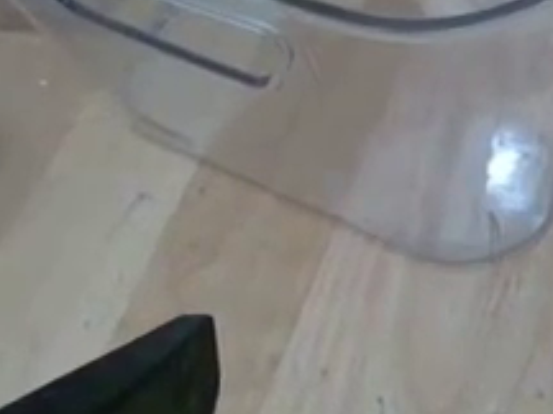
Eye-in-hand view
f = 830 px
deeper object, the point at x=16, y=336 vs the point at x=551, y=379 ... the point at x=16, y=336
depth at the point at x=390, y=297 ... 21.6 cm
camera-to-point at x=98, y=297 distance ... 23.9 cm
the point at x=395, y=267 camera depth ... 22.0 cm
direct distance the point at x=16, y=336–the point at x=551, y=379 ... 14.4 cm
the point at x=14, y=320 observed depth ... 24.3 cm
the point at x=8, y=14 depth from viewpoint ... 30.5 cm
